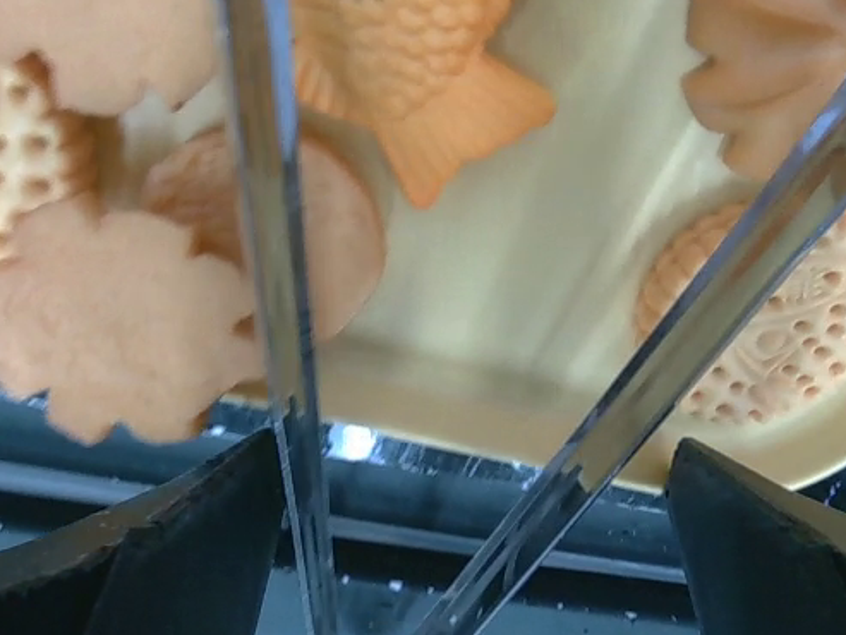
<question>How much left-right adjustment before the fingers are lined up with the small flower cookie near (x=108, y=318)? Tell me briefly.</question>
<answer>Just about 5.7 cm to the left.</answer>
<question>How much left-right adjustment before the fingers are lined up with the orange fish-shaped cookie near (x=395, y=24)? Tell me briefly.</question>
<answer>Just about 1.0 cm to the left.</answer>
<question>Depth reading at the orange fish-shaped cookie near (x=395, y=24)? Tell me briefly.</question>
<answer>Approximately 9.0 cm.</answer>
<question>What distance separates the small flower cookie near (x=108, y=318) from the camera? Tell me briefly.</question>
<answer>It's about 10.6 cm away.</answer>
